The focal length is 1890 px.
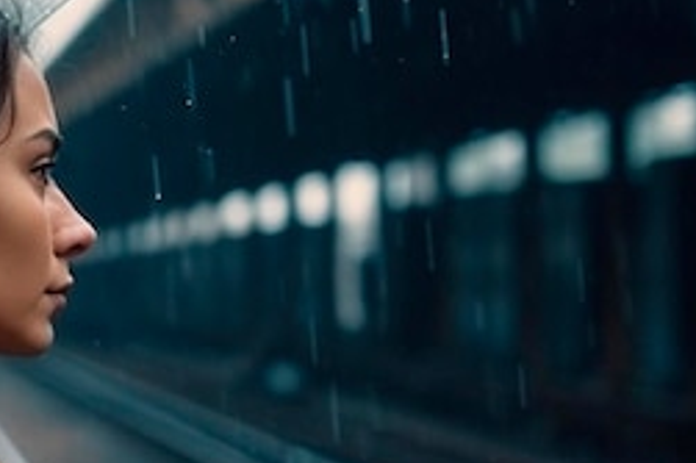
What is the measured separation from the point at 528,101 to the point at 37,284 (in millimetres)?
16310

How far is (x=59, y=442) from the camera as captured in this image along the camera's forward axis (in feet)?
68.5

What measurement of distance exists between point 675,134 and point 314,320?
1321 cm

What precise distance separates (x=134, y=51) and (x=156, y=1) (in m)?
2.27

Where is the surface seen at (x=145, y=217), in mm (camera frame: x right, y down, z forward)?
(-4269, -296, 39734)

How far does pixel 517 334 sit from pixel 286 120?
3749mm

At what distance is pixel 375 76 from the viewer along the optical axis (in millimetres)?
16622

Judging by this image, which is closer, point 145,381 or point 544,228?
point 544,228

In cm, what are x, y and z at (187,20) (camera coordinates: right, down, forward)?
(-216, -283, 2532)

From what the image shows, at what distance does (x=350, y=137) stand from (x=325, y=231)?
23.7 feet

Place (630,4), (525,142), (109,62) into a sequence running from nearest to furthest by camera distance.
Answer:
(630,4) < (525,142) < (109,62)

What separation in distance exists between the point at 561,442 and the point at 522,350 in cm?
179

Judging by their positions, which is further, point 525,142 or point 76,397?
point 76,397

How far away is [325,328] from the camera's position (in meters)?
28.8

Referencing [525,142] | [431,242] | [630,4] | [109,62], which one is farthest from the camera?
[109,62]

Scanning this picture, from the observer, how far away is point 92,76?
3241 cm

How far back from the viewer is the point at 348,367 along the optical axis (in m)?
27.7

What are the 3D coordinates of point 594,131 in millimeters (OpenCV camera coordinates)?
(2526, -1024, 19814)

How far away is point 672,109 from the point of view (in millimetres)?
17051

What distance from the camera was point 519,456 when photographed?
17.7 meters

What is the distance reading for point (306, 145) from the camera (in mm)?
21710

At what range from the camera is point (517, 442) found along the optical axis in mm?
19228

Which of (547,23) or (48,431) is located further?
(48,431)
